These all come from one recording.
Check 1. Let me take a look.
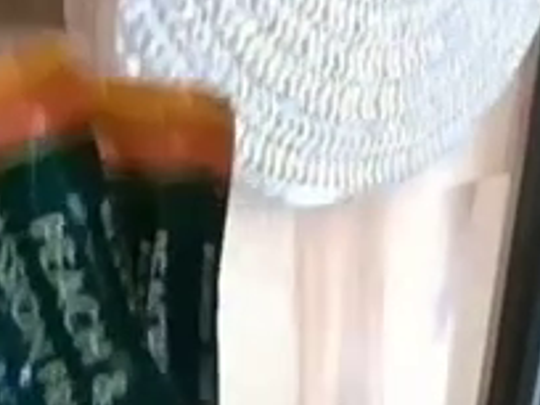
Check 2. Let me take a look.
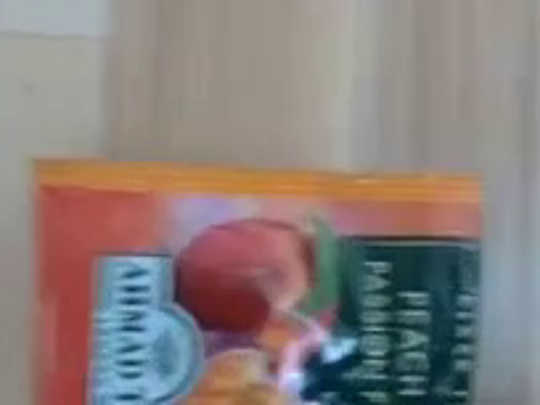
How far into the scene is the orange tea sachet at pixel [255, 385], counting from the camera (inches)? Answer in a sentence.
From where the picture was taken, the orange tea sachet at pixel [255, 385] is about 5.8 inches away.

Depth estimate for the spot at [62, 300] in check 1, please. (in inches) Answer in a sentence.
Measured from the camera, the spot at [62, 300] in check 1 is 4.5 inches away.

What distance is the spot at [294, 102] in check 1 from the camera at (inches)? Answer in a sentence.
From the lens, the spot at [294, 102] in check 1 is about 8.4 inches away.

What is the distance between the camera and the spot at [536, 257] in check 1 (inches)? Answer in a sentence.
Relative to the camera, the spot at [536, 257] in check 1 sits at a depth of 12.6 inches.

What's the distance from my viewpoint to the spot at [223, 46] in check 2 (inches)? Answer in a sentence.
The spot at [223, 46] in check 2 is at a depth of 6.2 inches.

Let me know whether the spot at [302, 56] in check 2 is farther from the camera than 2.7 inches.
Yes

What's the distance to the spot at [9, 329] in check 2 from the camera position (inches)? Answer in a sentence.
The depth at the spot at [9, 329] in check 2 is 5.9 inches.

